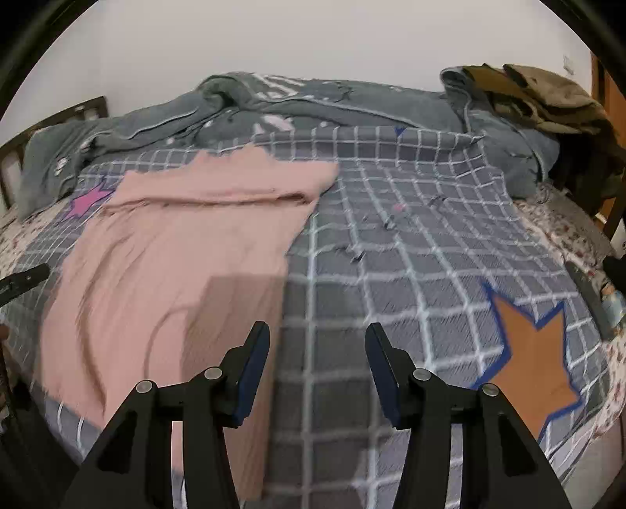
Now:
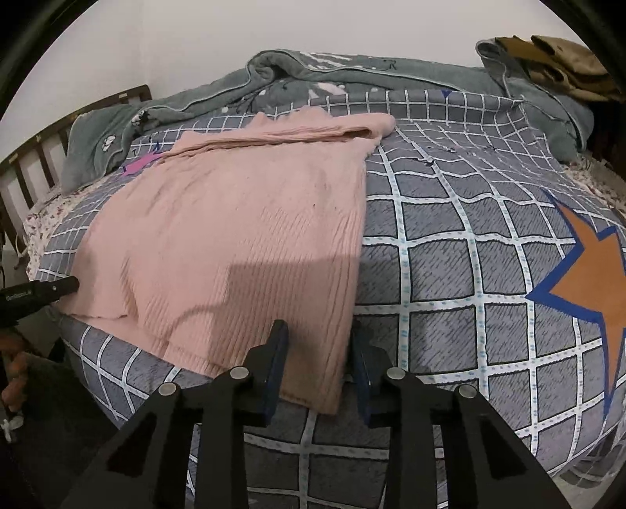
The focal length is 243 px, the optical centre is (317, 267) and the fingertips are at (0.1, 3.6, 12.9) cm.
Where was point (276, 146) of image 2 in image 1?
[209, 208]
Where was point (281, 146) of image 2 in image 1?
[213, 208]
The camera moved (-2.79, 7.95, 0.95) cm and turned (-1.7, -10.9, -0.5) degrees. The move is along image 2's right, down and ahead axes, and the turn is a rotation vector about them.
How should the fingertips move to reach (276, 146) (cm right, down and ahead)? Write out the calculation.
Match in image 1: (209, 208)
Lens distortion: too large to triangulate
Depth ≈ 28.2 cm
Right of the camera ≈ -5.3 cm
Down from the camera ≈ -15.6 cm
Offset = (right, down, depth) - fingertips = (-5.3, -15.6, 28.2) - (0.1, 3.6, 12.9) = (-5.4, -19.2, 15.3) cm
Would closing now pinch that exact spot? no
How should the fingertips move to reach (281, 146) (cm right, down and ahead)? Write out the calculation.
Match in image 1: (213, 208)
Lens distortion: too large to triangulate
Depth ≈ 28.0 cm
Right of the camera ≈ -4.7 cm
Down from the camera ≈ -15.5 cm
Offset = (right, down, depth) - fingertips = (-4.7, -15.5, 28.0) - (0.1, 3.6, 12.9) = (-4.8, -19.1, 15.1) cm
Would closing now pinch that exact spot? no
